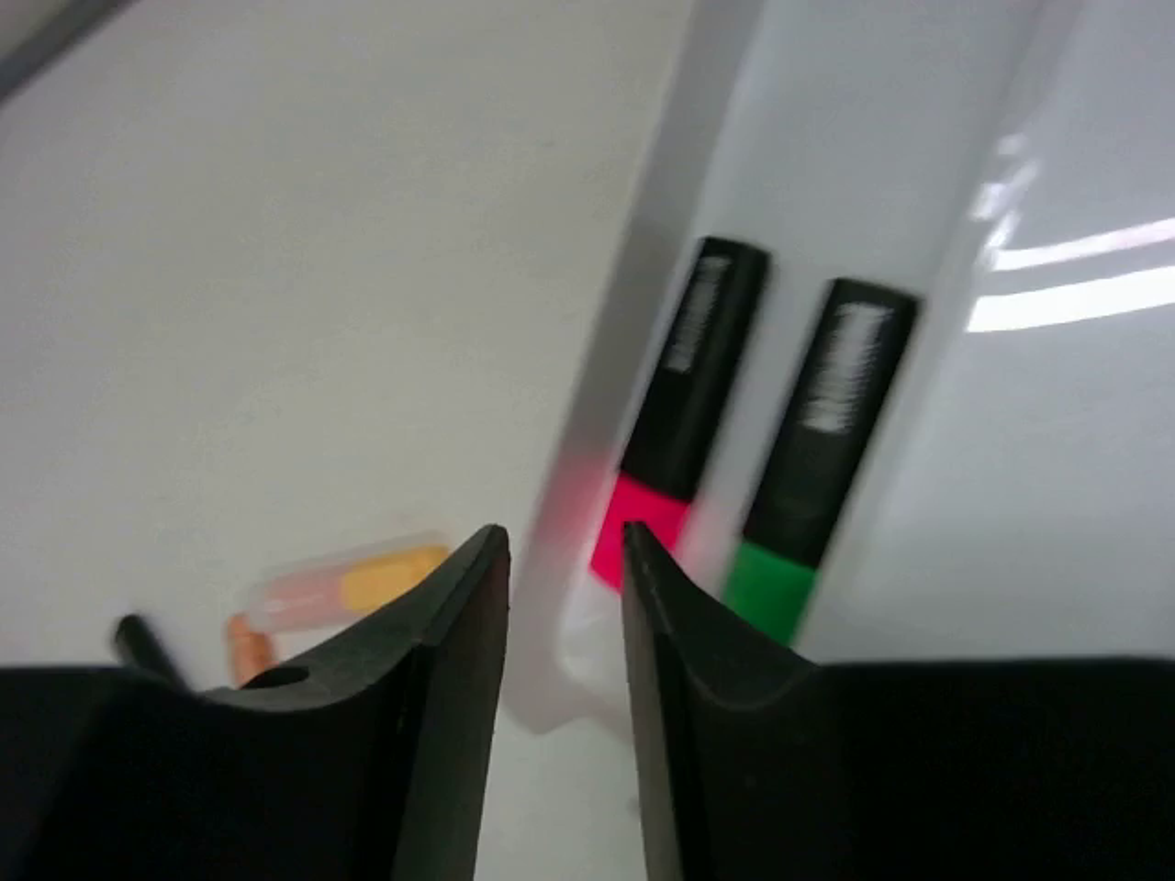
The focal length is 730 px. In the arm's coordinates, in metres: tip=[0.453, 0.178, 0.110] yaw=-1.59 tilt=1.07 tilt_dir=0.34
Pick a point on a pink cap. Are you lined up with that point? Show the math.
Pink cap: pixel (634, 503)
Spot straight below the gripper: (710, 529)
Gap right in the picture: about -0.014 m
Gap up in the picture: about 0.008 m
Picture right, in the arm's axes = (cos(yaw), sin(yaw)) = (cos(-1.59), sin(-1.59)) = (-0.019, -1.000)
Picture up, in the arm's axes = (-sin(yaw), cos(yaw)) = (1.000, -0.019)
Move = gap right * picture right + gap up * picture up = -0.014 * (-0.019, -1.000) + 0.008 * (1.000, -0.019) = (0.008, 0.014) m
Target = tip + move = (0.453, 0.178) + (0.008, 0.014) = (0.461, 0.192) m
Distance to move = sqrt(0.008^2 + 0.014^2) = 0.016 m
Lined up (within 0.02 m)? 0.016 < 0.02, so yes
